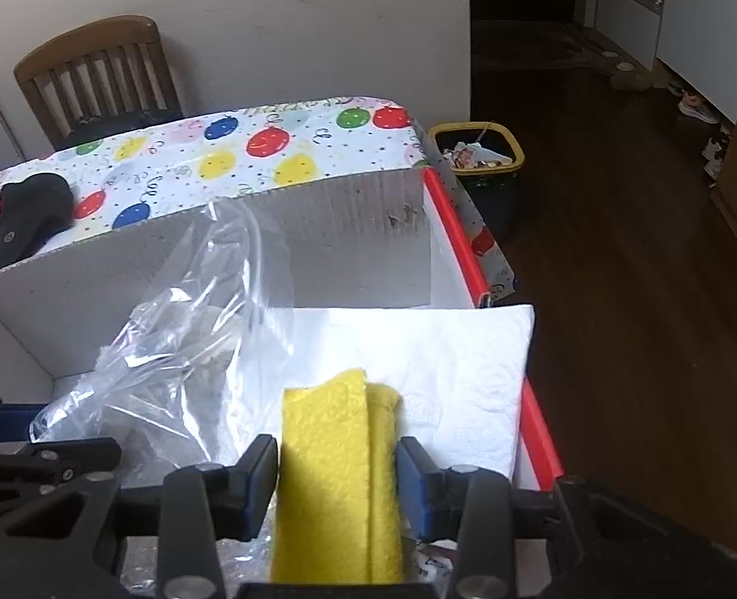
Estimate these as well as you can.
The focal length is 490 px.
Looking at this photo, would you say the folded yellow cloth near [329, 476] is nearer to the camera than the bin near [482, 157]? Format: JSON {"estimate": true}
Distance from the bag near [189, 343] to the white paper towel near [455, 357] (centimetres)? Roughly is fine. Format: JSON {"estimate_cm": 10}
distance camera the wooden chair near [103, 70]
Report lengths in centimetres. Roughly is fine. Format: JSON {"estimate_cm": 104}
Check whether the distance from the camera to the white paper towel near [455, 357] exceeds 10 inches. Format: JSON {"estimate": false}
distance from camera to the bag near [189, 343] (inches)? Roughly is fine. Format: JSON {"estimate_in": 8}
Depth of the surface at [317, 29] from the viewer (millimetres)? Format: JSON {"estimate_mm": 1068}
